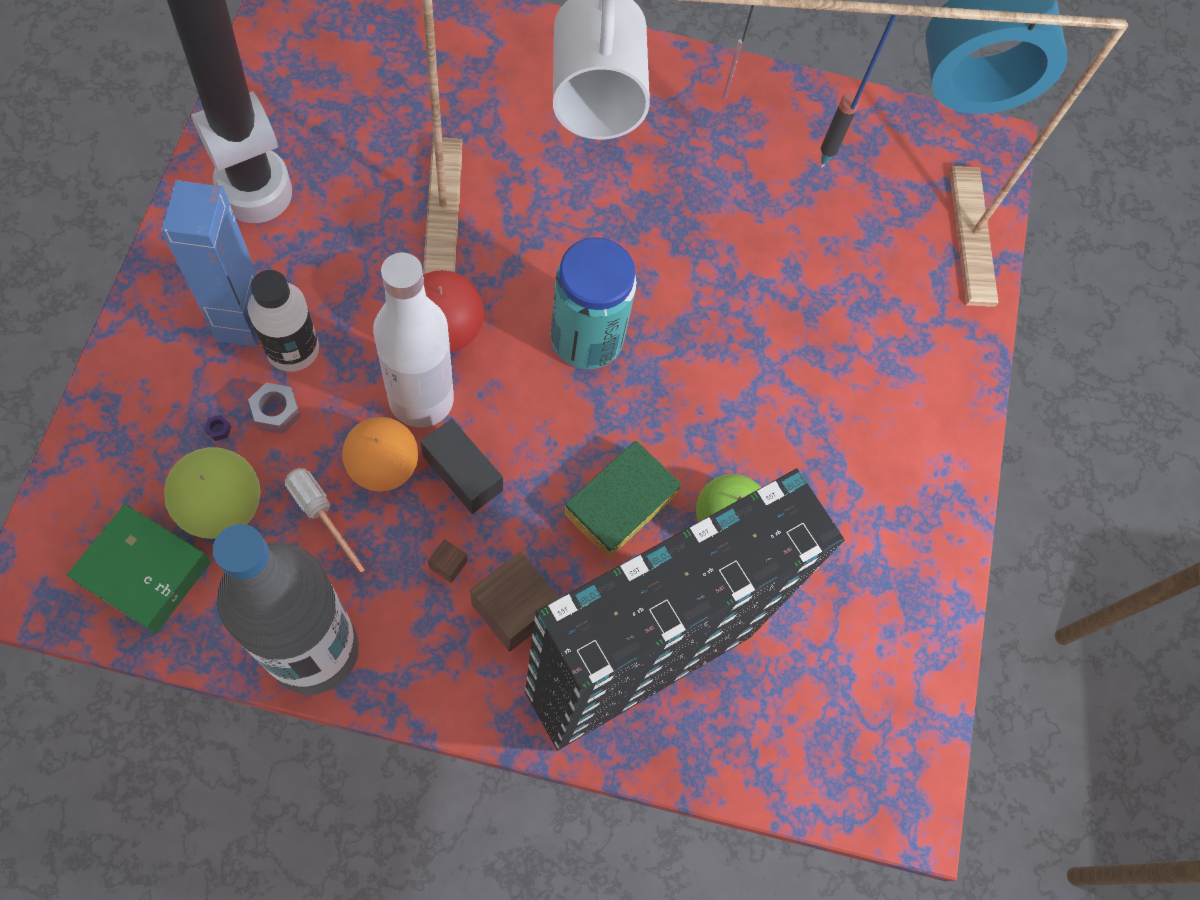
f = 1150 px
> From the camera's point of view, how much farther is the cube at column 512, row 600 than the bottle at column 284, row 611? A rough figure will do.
about 184 millimeters
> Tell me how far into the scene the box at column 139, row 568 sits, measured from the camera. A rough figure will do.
about 952 millimeters
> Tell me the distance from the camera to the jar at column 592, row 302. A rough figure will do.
about 965 millimeters
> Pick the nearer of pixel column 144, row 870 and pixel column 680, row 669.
pixel column 680, row 669
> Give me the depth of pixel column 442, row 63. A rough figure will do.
about 1200 millimeters
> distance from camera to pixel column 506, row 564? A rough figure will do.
about 954 millimeters
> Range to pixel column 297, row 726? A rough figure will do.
about 1775 millimeters
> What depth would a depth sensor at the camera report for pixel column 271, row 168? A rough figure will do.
about 1096 millimeters
